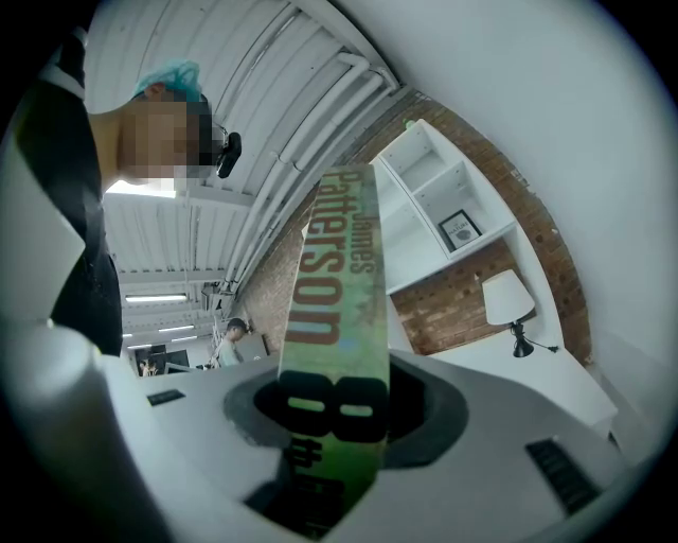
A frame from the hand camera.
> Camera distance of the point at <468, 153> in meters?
0.66 metres.
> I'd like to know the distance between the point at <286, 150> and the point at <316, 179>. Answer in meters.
0.48 metres.
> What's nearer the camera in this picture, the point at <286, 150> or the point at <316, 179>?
The point at <286, 150>.
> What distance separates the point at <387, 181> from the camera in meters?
0.90 metres.
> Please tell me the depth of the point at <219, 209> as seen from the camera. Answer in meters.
1.60 metres.
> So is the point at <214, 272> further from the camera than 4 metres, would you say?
No.
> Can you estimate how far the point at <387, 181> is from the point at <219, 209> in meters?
1.91 metres.
